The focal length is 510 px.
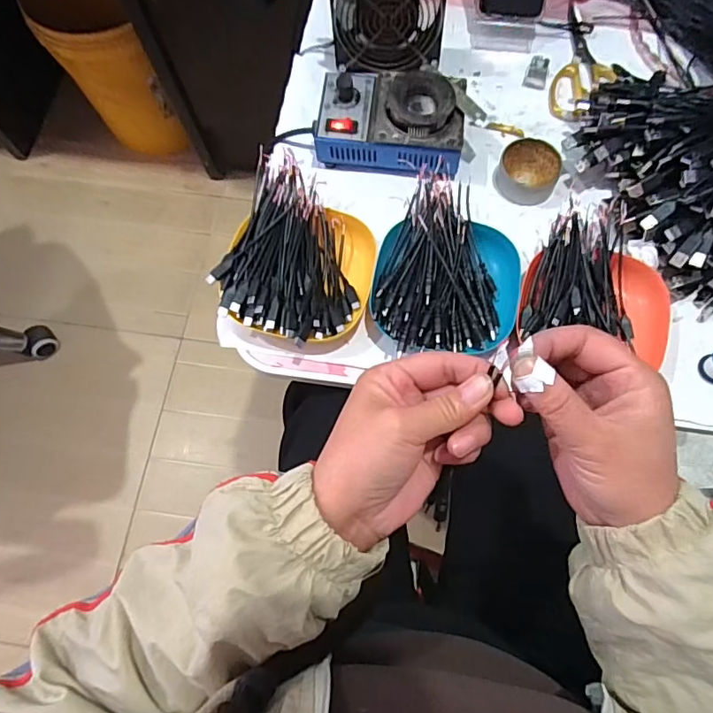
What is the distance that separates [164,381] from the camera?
41.57 inches

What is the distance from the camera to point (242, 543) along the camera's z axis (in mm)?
250

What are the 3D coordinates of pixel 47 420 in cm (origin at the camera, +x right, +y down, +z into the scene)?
(-59.8, 13.0, 103.9)

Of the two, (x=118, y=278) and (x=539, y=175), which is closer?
(x=539, y=175)

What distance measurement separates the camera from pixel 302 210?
50.9 cm

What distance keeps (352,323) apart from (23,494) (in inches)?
33.05

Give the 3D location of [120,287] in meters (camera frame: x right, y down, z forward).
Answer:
(-0.489, -0.139, 1.129)

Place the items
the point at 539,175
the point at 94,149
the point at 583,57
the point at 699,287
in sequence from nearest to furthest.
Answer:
1. the point at 699,287
2. the point at 539,175
3. the point at 583,57
4. the point at 94,149

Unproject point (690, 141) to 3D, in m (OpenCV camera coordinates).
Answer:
(0.326, -0.208, 0.486)

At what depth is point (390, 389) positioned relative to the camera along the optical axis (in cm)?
28.5

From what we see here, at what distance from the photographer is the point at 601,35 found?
62.1 cm

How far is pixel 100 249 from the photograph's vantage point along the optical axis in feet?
3.897

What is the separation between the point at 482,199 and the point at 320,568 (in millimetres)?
428

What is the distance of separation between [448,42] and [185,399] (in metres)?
0.769

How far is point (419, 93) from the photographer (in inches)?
21.20

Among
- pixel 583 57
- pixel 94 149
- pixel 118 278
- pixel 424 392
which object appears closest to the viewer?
pixel 424 392

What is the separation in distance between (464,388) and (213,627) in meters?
0.176

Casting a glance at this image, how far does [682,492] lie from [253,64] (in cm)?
87.0

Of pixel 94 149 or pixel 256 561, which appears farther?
pixel 94 149

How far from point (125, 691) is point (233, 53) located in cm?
89.0

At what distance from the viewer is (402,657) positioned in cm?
31.5

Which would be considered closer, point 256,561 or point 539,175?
point 256,561

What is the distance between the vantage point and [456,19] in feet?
2.124
